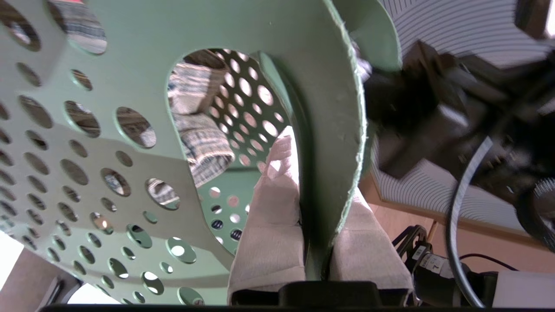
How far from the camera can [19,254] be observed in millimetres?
501

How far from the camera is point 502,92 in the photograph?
17.4cm
